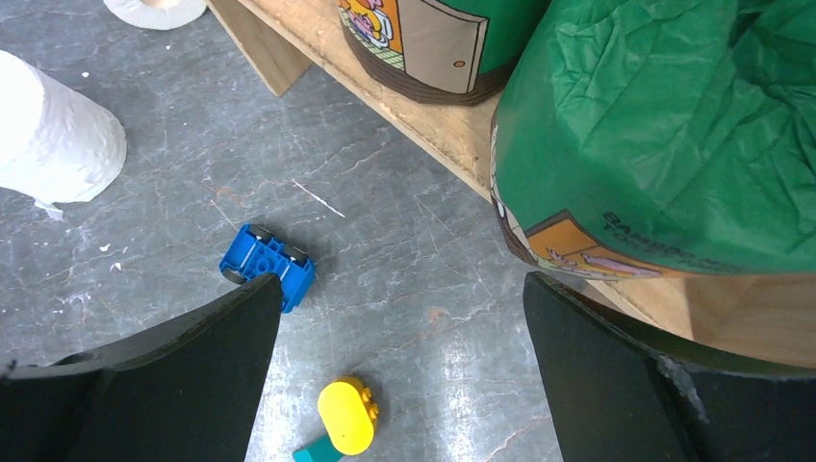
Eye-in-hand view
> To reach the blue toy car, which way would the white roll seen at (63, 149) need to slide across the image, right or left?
right
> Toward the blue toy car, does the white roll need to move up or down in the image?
down
